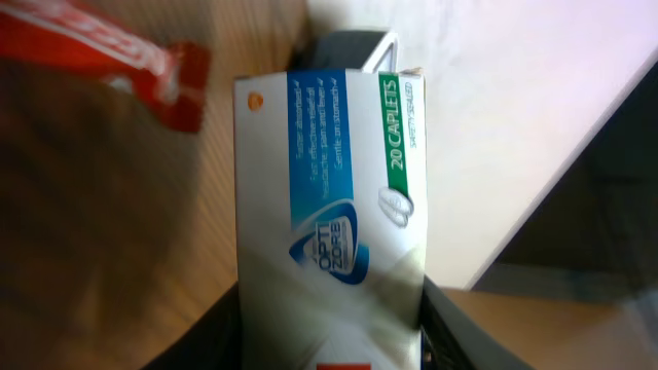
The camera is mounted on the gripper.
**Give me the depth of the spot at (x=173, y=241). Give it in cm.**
About 14.3 centimeters.

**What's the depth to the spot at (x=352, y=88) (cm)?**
Estimated at 8.1 centimeters.

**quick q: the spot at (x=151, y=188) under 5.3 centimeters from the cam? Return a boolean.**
False

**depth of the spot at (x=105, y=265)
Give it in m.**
About 0.107 meters.

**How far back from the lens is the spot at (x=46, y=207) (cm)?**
Approximately 8.7 centimeters.

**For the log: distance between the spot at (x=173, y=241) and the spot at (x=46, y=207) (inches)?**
Just about 2.3 inches.

